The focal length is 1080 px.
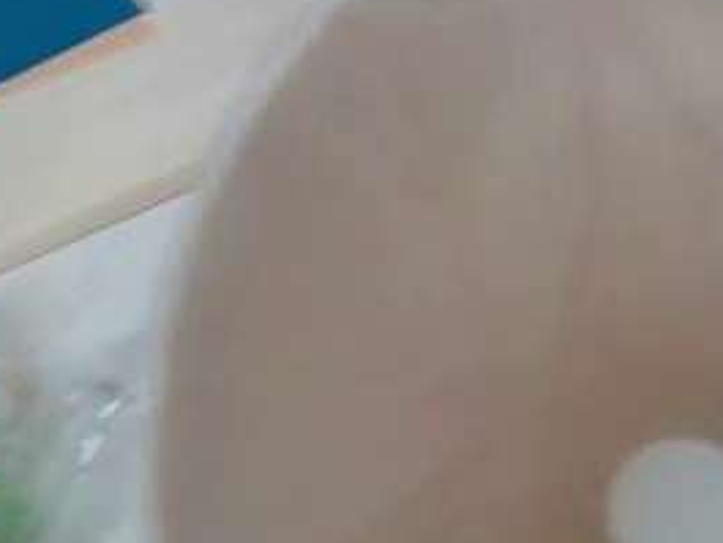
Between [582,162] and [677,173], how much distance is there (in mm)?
34

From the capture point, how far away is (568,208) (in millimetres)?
256

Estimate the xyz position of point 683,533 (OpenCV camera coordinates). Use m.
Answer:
(0.095, 0.077, 0.341)

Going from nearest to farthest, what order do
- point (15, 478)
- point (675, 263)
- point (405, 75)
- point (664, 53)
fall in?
point (405, 75) < point (664, 53) < point (675, 263) < point (15, 478)

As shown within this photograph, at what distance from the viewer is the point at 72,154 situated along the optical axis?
61.3cm

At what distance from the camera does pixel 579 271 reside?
27.4cm

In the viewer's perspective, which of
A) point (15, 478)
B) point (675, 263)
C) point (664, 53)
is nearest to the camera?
point (664, 53)

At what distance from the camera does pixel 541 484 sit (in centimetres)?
30.0

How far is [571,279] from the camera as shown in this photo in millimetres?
273

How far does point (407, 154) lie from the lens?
0.743 ft

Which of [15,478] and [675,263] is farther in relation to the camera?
[15,478]

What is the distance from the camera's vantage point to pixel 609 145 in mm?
255

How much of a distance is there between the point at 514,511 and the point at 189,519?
5.05 inches

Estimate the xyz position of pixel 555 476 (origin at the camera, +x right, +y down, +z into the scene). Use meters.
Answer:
(0.052, 0.054, 0.305)

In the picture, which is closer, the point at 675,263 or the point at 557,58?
the point at 557,58

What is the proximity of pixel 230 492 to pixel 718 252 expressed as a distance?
17.1cm

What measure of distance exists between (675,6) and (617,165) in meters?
0.039

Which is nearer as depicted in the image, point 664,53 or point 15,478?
point 664,53

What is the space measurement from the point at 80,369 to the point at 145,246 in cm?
8.1

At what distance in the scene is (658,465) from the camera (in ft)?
1.138

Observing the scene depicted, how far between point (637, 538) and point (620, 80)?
157 mm

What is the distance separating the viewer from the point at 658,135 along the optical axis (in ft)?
0.856

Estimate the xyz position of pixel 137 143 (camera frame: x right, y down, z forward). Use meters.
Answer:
(-0.131, -0.075, 0.615)
